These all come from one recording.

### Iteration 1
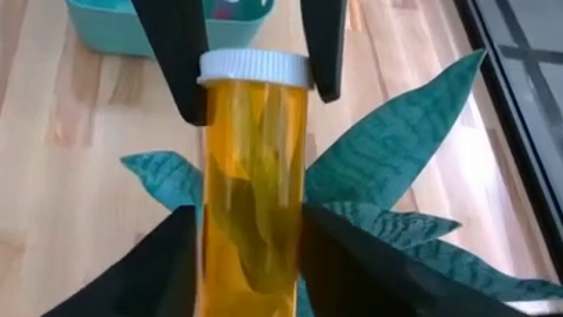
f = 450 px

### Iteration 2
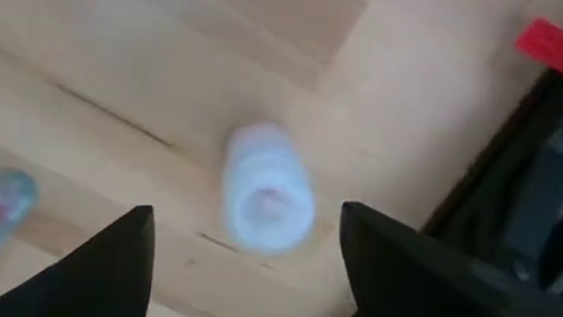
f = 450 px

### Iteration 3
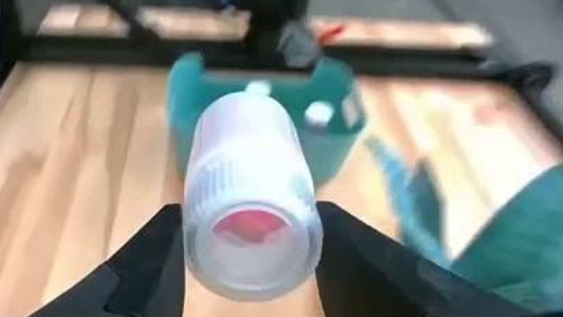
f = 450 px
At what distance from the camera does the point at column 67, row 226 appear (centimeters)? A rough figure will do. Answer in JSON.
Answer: {"answer_cm": 41}
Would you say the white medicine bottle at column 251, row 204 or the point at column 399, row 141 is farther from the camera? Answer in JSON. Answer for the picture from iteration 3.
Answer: {"answer": "point at column 399, row 141"}
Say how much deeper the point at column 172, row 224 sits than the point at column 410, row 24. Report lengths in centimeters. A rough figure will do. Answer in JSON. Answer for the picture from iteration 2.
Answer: {"answer_cm": 3}
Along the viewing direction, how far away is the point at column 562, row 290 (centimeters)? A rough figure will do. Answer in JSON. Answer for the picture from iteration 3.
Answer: {"answer_cm": 24}
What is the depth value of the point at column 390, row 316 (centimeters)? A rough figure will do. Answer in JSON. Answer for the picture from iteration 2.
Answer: {"answer_cm": 9}
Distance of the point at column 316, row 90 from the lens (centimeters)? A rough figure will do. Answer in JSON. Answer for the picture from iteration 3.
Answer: {"answer_cm": 56}
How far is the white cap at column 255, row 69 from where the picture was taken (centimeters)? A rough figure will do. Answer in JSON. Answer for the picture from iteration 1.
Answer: {"answer_cm": 9}
